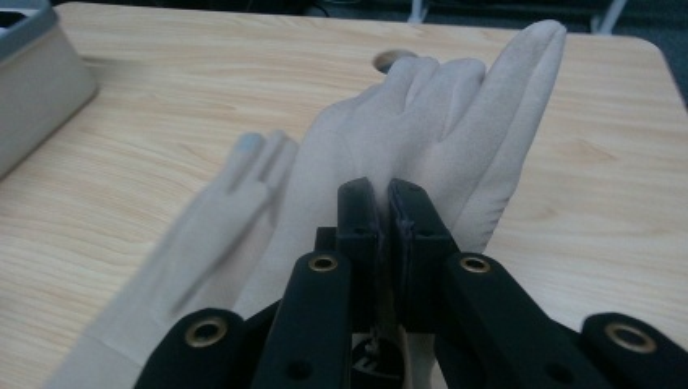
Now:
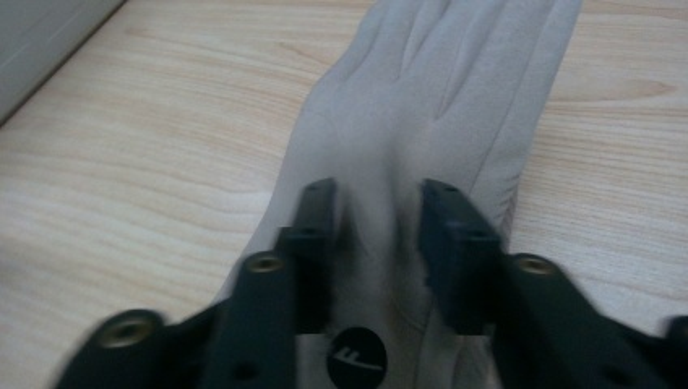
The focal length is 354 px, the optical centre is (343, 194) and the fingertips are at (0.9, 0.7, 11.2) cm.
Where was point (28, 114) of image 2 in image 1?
[3, 188]
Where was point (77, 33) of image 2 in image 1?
[44, 131]
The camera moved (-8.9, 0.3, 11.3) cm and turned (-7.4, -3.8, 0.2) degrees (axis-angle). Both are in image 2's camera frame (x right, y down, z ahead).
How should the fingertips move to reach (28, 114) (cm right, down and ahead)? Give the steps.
Match in image 1: (3, 188)
Lens distortion: small
With the camera's turn undone = (3, 188) rotated by (7.4, 3.8, -0.2) degrees = (42, 145)
Parallax in y = 145 − 114 = 31 px
Pixels from centre = 145 − 194 = -49 px
Depth = (focal length × move down − pixels from centre × move ahead) ÷ parallax = (354 × 0.3 − (-49) × 11.3) ÷ 31 = (106.2 − (-553.7)) ÷ 31 = 659.9 ÷ 31 = 21.3 cm
Right of the camera ≈ -19.2 cm
Down from the camera ≈ -4.9 cm
From the fingertips = (right, down, depth) − fingertips = (-19.2, -4.9, 21.3) − (0.9, 0.7, 11.2) = (-20.1, -5.6, 10.1) cm
Would the fingertips close on that exact spot? no
